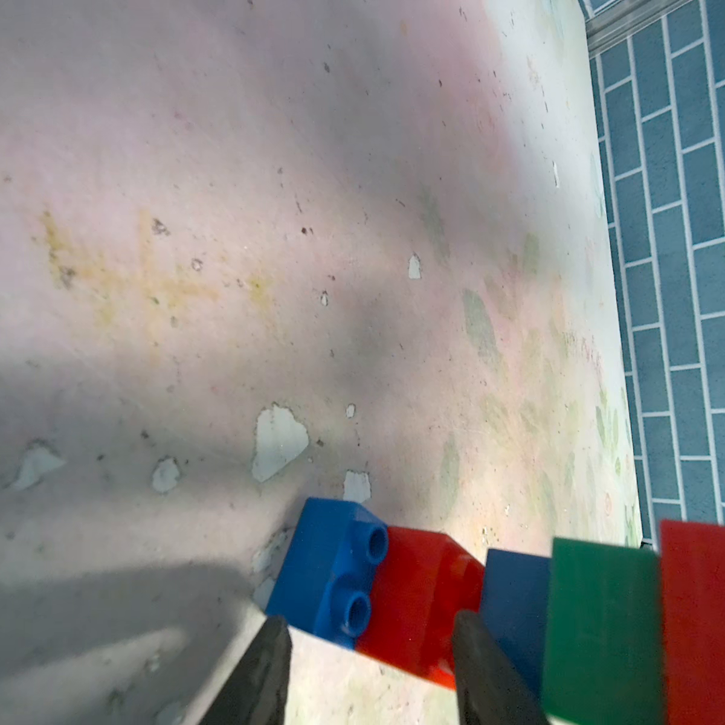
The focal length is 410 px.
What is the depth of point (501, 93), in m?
0.265
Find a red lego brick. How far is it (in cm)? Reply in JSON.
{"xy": [428, 580], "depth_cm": 10.1}
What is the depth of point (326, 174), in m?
0.129
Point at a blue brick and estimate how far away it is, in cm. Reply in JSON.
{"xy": [335, 554], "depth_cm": 10.1}
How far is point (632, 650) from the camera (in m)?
0.071
